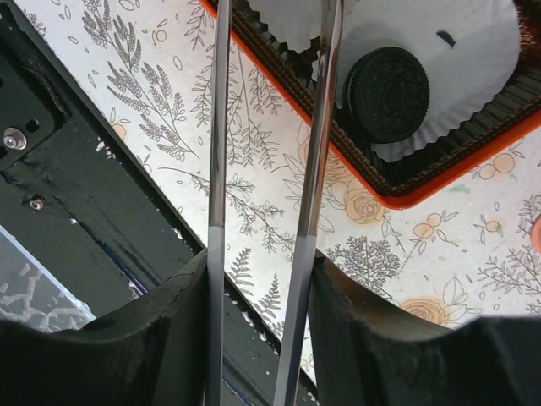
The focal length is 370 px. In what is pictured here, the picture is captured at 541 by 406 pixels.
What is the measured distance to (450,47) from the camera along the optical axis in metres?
0.186

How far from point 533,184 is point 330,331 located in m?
0.200

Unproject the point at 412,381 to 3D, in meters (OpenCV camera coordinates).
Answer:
(0.019, 0.023, 0.048)

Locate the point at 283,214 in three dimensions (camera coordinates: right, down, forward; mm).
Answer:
(9, 8, 248)

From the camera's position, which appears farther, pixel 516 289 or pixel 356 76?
pixel 516 289

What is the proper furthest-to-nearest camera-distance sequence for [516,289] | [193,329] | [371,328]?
[516,289] > [193,329] > [371,328]

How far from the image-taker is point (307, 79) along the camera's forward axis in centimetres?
17.7

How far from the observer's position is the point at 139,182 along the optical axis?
0.820 feet

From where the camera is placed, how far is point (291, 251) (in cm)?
26.1

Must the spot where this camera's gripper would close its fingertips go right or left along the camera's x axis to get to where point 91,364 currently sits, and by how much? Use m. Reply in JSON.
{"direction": "left", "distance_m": 0.019}

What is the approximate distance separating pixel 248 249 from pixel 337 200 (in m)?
0.073

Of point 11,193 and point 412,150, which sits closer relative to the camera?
point 412,150

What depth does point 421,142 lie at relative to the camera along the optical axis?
0.190m

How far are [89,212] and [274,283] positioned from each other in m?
0.146

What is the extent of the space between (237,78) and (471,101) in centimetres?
12.5

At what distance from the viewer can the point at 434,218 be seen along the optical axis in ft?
0.777

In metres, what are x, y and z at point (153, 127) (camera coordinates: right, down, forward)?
(-0.074, -0.048, 0.229)

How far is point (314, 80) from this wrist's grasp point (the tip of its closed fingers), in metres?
0.089

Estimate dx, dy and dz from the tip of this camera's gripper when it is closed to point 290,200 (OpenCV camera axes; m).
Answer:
(0.017, -0.022, 0.093)

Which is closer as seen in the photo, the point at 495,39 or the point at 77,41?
the point at 495,39

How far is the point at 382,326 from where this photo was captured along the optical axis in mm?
69

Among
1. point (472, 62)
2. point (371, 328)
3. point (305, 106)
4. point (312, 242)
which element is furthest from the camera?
point (472, 62)

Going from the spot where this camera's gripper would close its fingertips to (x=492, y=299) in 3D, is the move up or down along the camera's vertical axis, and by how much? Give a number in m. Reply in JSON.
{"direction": "down", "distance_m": 0.048}

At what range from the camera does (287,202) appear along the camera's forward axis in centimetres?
24.3

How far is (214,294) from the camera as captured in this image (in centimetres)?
12.3

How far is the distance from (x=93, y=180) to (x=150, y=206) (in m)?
0.043

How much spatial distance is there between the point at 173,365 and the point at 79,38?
208 mm
